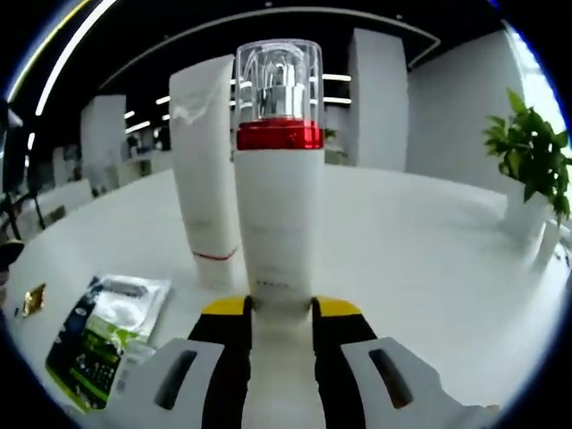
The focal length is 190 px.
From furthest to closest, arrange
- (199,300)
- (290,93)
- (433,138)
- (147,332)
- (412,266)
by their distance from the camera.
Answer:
(433,138)
(412,266)
(199,300)
(147,332)
(290,93)

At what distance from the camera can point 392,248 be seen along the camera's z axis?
238 mm

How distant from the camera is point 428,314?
0.12 meters

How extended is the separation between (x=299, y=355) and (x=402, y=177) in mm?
796

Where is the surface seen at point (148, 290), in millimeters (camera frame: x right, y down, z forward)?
(-128, 73, 136)

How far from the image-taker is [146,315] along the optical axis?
11.2 cm

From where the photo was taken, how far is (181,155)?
0.386ft

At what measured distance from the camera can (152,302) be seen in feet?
0.41

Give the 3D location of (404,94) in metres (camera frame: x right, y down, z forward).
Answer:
(1.677, -1.670, 1.841)

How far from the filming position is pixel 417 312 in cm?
13.1

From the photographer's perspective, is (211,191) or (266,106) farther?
(211,191)

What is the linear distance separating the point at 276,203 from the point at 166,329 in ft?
0.47

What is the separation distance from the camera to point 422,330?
0.11 meters

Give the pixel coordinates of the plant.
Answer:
[530, 165]

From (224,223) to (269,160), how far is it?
86mm

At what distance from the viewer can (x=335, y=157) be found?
242.8 cm

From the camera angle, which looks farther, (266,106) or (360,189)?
(360,189)

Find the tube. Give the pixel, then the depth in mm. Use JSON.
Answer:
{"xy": [208, 171], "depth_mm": 123}

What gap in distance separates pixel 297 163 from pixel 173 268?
201mm

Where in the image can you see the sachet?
(109, 331)
